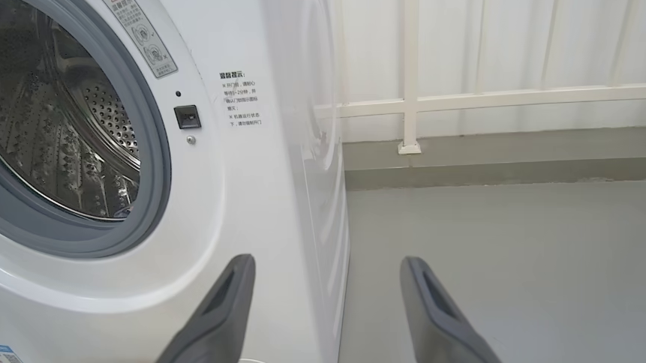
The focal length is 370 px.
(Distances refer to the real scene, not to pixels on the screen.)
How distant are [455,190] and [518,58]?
410mm

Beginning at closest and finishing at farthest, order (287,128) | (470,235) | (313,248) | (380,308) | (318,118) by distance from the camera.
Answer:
(287,128) → (313,248) → (318,118) → (380,308) → (470,235)

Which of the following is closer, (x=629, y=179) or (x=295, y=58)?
(x=295, y=58)

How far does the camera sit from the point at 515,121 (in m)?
1.19

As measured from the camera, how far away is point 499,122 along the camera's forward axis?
1.20 metres

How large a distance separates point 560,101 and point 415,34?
0.47 m

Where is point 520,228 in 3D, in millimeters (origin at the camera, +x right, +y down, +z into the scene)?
(488, 117, 911)

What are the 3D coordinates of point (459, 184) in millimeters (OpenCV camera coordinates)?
(419, 9, 1142)

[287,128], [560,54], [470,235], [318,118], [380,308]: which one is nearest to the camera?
[287,128]

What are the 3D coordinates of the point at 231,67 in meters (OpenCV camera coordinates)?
(-0.075, -0.093, 0.306)

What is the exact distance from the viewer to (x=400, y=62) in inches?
41.70

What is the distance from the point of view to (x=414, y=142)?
1.10 meters

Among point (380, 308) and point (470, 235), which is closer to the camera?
point (380, 308)

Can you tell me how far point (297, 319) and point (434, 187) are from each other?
2.708 ft

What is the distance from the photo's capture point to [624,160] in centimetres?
105.3

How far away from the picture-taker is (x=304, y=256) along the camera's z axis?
1.277 feet

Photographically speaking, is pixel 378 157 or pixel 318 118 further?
pixel 378 157

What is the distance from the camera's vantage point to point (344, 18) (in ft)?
3.38

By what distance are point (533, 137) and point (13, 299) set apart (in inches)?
53.18

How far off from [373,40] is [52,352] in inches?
39.12

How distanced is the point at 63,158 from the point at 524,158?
44.91 inches

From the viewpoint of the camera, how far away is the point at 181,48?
32.0 cm

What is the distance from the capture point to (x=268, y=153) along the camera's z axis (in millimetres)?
337
